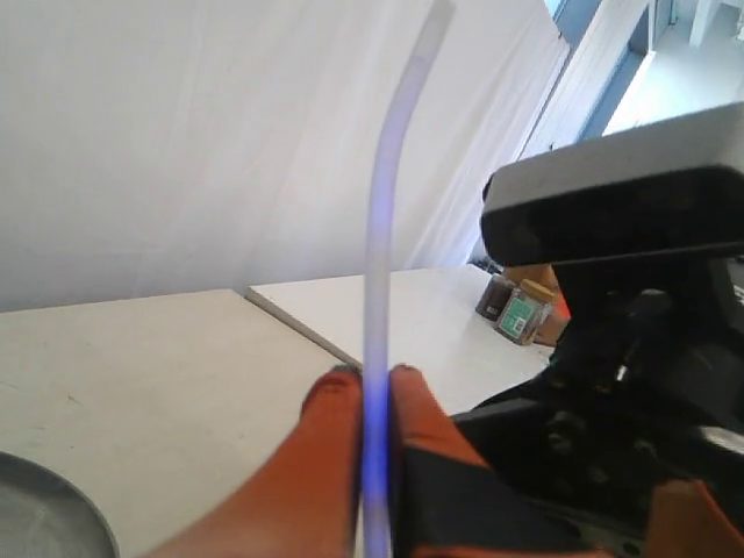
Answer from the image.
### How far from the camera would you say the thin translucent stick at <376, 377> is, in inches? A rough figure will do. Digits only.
4

